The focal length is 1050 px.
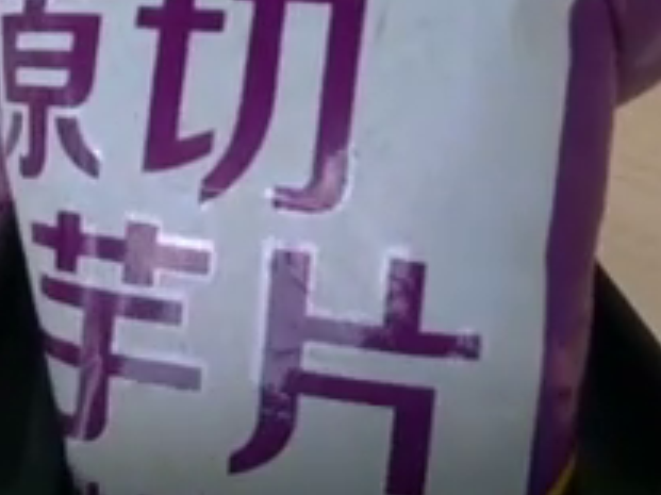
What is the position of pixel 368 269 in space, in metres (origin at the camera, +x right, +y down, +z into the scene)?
(0.002, 0.001, 0.070)

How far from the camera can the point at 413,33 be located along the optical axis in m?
0.069

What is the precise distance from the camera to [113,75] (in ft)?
0.229

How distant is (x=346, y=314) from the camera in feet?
0.232

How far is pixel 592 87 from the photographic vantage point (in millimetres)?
72

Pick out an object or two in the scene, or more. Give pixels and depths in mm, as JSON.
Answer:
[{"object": "purple bag", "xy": [295, 119], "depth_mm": 69}]

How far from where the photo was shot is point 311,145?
6.9 cm

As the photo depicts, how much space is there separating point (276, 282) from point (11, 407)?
0.026 metres

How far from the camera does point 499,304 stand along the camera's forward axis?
2.82 inches

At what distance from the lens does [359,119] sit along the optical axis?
0.069 metres

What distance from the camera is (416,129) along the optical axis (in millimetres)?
69

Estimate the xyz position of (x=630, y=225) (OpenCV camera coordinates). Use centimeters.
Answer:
(9.5, -0.8, 35.0)

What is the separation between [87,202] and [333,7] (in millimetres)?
21
